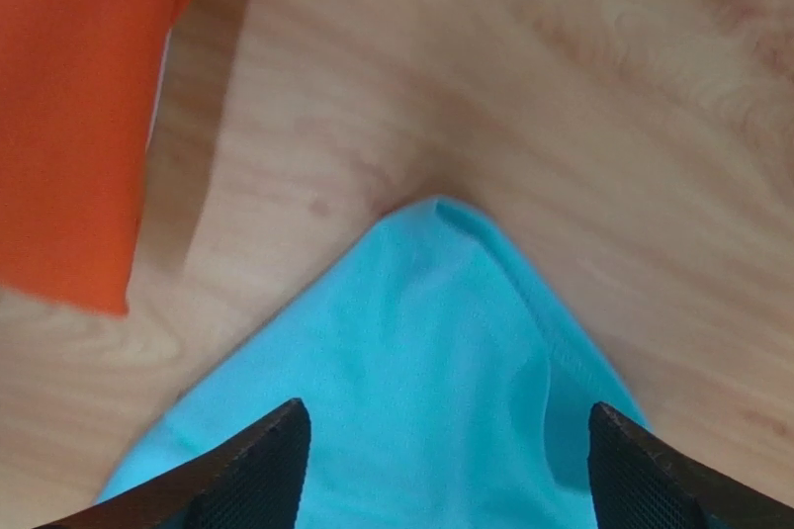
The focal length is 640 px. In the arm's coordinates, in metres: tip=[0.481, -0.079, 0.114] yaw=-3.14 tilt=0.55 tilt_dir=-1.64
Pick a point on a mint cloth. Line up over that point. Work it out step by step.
Mint cloth: pixel (439, 362)
Going straight down, the gripper lands at: (439, 305)
Offset right in the image ≈ 0.000 m
Offset up in the image ≈ -0.023 m
Image right, in the arm's axes = (cos(yaw), sin(yaw)) = (cos(-3.14), sin(-3.14)) = (-1.000, -0.002)
Image up, in the arm's axes = (-sin(yaw), cos(yaw)) = (0.002, -1.000)
Move = offset right × image right + offset up × image up = 0.000 × (-1.000, -0.002) + (-0.023) × (0.002, -1.000) = (0.000, 0.023) m
Target = tip + move = (0.481, -0.079) + (0.000, 0.023) = (0.481, -0.056) m
Length of the move = √(0.000² + 0.023²) = 0.023 m
Lined up already (within 0.02 m)? 0.023 ≥ 0.02, so no
